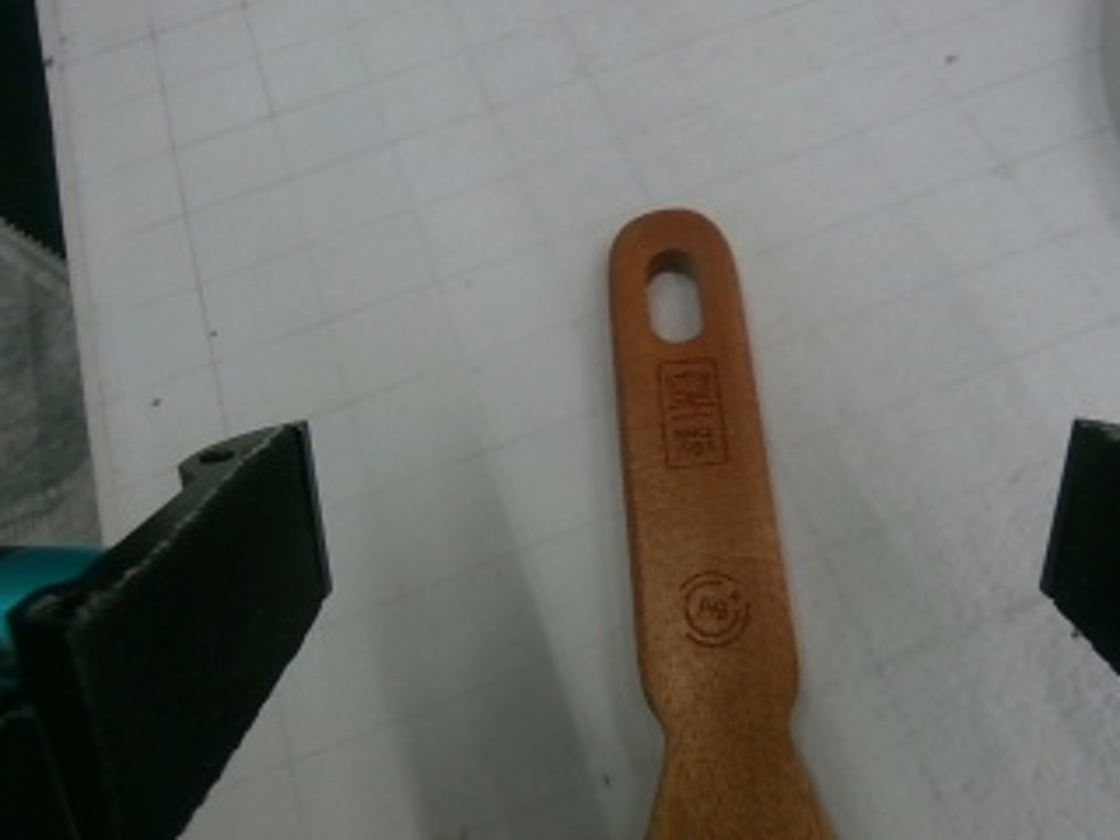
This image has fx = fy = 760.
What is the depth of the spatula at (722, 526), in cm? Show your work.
Physical span ≈ 2.3 cm
Opposite edges: (633, 533), (776, 522)
Span in the image = √((776 − 633)² + (533 − 522)²) = 143 px
Depth = focal length × physical span ÷ span in the image = 760 × 2.3 ÷ 143 = 12.2 cm
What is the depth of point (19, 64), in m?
0.300
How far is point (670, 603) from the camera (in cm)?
12.1
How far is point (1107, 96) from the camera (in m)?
0.157
